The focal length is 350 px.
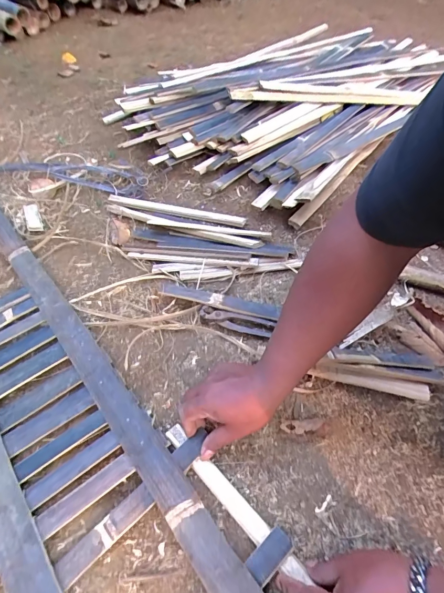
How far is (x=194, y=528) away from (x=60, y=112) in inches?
44.64

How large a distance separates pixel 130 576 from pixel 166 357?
26.7 centimetres

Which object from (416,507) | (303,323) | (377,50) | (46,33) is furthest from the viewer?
(46,33)

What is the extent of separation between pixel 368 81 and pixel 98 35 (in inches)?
50.06

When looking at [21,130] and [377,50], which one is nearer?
[21,130]

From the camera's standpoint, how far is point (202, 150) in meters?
0.822

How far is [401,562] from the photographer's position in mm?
316

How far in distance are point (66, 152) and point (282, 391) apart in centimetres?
85.9

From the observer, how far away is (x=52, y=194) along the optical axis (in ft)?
2.634

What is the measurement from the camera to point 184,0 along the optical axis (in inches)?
72.49

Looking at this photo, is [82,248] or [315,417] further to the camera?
[82,248]

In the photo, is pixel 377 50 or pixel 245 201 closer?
pixel 245 201

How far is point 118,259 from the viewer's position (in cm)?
67.4

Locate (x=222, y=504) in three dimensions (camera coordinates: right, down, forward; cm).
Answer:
(0.0, 25.2, 42.3)

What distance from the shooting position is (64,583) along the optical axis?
1.180ft

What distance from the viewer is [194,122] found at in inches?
33.88

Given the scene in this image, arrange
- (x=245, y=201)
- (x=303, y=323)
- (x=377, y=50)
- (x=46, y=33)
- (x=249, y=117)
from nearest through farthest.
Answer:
(x=303, y=323)
(x=245, y=201)
(x=249, y=117)
(x=377, y=50)
(x=46, y=33)

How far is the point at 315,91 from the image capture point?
90.1 centimetres

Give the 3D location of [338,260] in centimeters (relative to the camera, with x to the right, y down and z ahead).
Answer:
(11.1, -3.4, 33.5)

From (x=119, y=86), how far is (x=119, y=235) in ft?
2.478

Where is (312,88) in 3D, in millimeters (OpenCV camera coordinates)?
(234, -538, 905)

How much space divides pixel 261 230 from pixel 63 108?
2.589ft

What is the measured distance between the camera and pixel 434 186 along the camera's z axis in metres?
0.252
